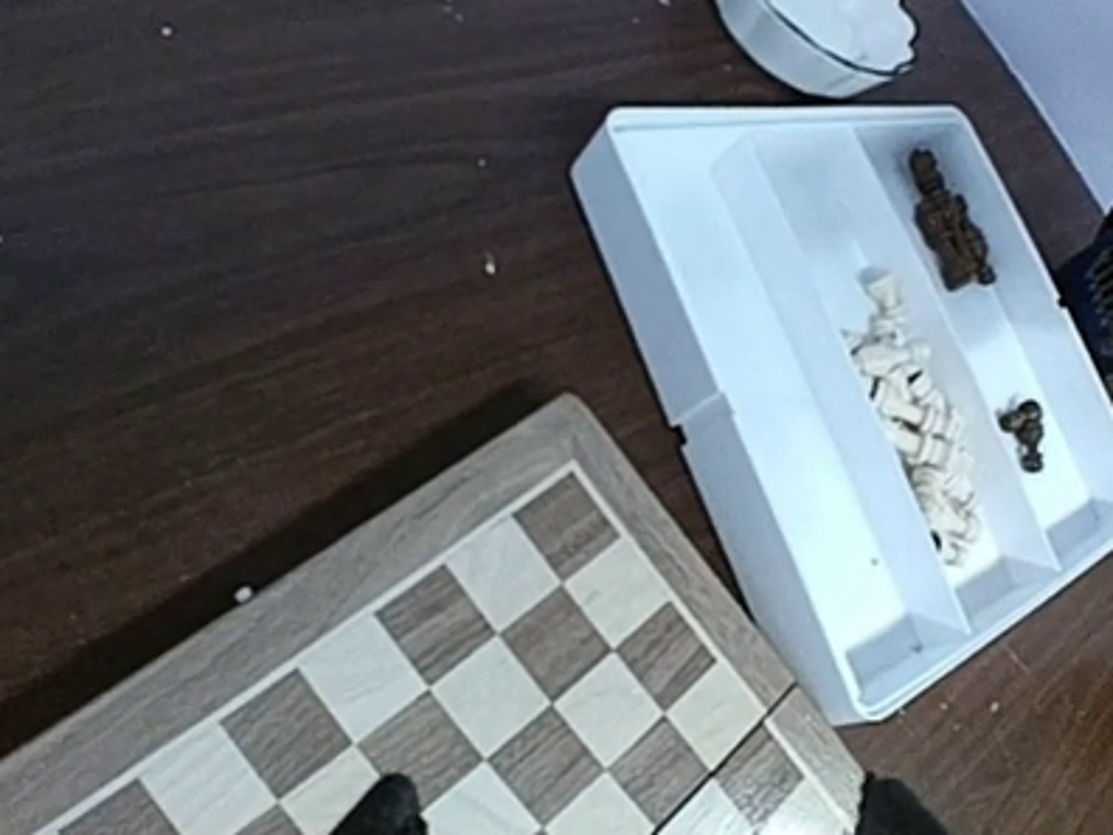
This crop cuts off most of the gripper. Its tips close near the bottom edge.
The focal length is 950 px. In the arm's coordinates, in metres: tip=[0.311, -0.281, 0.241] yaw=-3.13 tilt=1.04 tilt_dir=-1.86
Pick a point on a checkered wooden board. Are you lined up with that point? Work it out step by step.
Checkered wooden board: pixel (628, 819)
Spot straight below the gripper: (319, 816)
Error right in the image ~ 0.100 m
Error up in the image ~ 0.006 m
Image right, in the arm's axes = (cos(yaw), sin(yaw)) = (cos(-3.13), sin(-3.13)) = (-1.000, -0.012)
Image up, in the arm's axes = (-sin(yaw), cos(yaw)) = (0.012, -1.000)
Move = error right * image right + error up * image up = 0.100 * (-1.000, -0.012) + 0.006 * (0.012, -1.000) = (-0.100, -0.007) m
New position = tip + move = (0.311, -0.281) + (-0.100, -0.007) = (0.211, -0.288) m
Distance to move = sqrt((-0.100)**2 + (-0.007)**2) = 0.100 m
Lined up (within 0.02 m)? 0.100 >= 0.02, so no
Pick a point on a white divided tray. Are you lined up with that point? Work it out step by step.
White divided tray: pixel (740, 223)
Spot straight below the gripper: (319, 816)
Error right in the image ~ 0.162 m
Error up in the image ~ 0.280 m
Image right, in the arm's axes = (cos(yaw), sin(yaw)) = (cos(-3.13), sin(-3.13)) = (-1.000, -0.012)
Image up, in the arm's axes = (-sin(yaw), cos(yaw)) = (0.012, -1.000)
Move = error right * image right + error up * image up = 0.162 * (-1.000, -0.012) + 0.280 * (0.012, -1.000) = (-0.159, -0.282) m
New position = tip + move = (0.311, -0.281) + (-0.159, -0.282) = (0.152, -0.563) m
Distance to move = sqrt((-0.159)**2 + (-0.282)**2) = 0.324 m
Lined up (within 0.02 m)? 0.324 >= 0.02, so no
